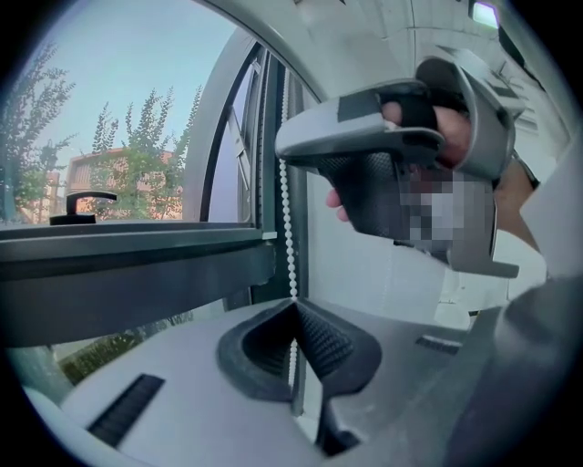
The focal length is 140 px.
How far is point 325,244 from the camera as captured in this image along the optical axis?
0.237 m

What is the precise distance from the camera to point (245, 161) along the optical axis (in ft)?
0.833

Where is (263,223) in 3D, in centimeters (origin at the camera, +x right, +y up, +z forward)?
(-4.2, 1.3, 20.3)

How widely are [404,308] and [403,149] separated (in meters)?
0.229

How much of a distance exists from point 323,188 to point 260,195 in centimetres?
11.2

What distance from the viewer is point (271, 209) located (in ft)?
0.711

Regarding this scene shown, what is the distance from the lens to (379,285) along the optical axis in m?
0.189

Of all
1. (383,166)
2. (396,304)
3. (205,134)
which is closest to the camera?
(383,166)

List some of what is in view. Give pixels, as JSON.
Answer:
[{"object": "white bead chain", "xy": [288, 219]}]

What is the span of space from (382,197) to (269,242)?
191 millimetres

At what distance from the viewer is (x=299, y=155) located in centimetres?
9.9

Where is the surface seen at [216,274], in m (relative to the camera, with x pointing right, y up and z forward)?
(-0.095, -0.053, 0.156)

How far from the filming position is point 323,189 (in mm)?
234

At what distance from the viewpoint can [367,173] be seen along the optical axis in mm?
102

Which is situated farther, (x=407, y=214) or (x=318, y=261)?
(x=318, y=261)

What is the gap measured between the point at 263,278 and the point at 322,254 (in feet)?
0.364

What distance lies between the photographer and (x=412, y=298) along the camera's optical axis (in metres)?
0.159

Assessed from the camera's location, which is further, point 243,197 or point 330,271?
point 243,197
